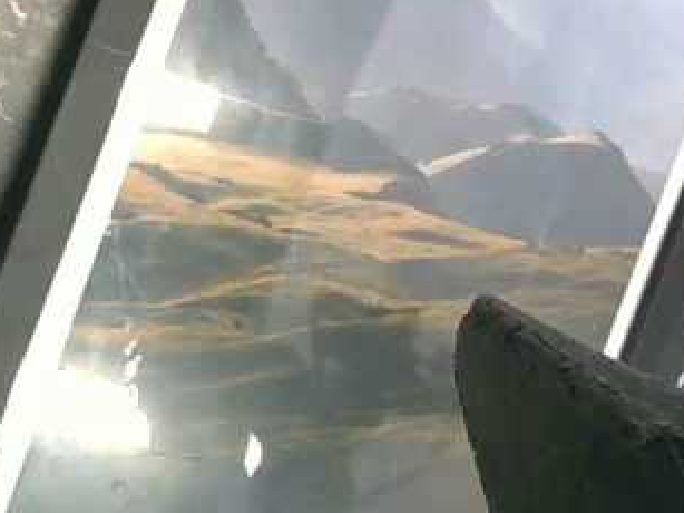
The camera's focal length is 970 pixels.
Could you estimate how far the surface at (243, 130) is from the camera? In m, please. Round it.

Roughly 0.37 metres.

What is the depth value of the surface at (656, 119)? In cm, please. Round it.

Estimated at 50 centimetres.

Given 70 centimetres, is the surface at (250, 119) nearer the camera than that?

yep

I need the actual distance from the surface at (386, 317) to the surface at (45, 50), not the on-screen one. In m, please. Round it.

Approximately 0.19 metres.

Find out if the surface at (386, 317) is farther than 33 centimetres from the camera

yep

